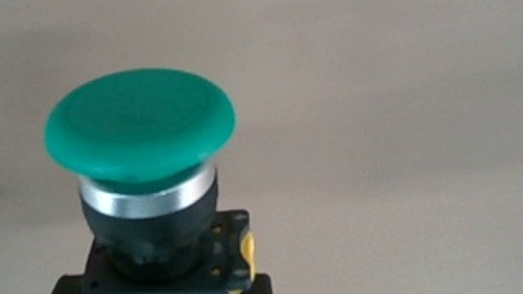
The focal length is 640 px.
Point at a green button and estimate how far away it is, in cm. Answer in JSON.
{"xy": [136, 126], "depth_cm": 12.9}
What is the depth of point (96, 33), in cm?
23.2
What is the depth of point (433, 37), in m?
0.228
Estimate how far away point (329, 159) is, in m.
0.250
